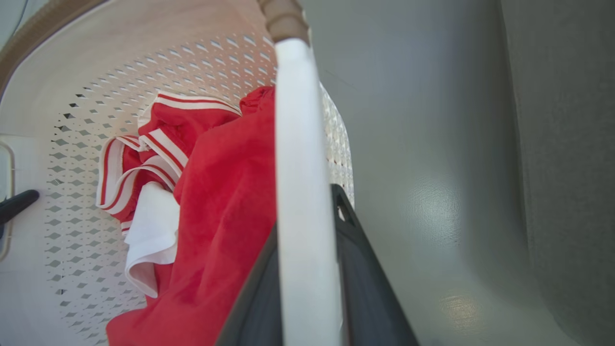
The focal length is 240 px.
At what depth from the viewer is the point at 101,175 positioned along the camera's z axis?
206mm

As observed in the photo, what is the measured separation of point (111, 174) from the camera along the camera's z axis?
0.682 ft

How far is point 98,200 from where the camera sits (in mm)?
205

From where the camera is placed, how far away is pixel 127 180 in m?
0.205

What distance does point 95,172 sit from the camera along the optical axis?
0.211 meters

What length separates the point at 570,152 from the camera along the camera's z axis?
15.6cm

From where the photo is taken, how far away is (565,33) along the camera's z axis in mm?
157

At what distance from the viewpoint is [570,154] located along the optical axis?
156mm
